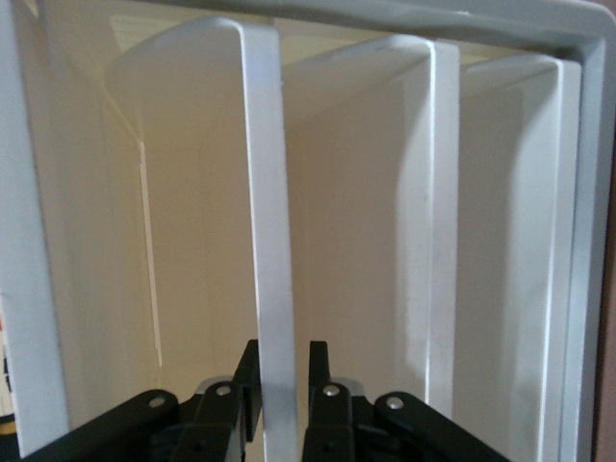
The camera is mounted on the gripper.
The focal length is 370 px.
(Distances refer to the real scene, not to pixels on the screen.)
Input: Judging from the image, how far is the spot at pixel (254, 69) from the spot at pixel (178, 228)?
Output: around 0.326 meters
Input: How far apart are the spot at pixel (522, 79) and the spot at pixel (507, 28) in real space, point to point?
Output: around 0.041 meters
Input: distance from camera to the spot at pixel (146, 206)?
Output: around 0.396 meters
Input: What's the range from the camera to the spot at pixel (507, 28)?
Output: around 0.140 meters
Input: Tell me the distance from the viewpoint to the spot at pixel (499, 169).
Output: around 0.192 meters
